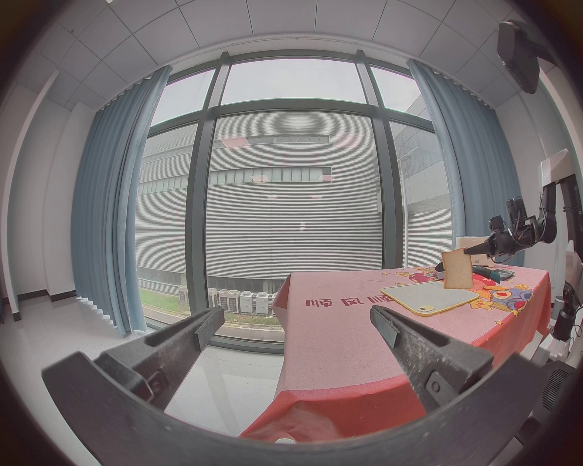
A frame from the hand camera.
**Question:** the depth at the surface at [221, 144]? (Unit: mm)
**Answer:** Roughly 1177 millimetres from the viewpoint.

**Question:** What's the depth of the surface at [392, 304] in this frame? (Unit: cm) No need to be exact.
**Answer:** The depth is 33 centimetres.

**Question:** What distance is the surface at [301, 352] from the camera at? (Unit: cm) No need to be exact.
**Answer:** It's 20 centimetres away.

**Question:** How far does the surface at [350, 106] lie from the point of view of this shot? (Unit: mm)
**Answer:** 1094 millimetres.

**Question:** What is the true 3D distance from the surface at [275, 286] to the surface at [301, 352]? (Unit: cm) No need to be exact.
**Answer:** Roughly 99 centimetres in a straight line.

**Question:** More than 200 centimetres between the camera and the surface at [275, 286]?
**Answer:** No.

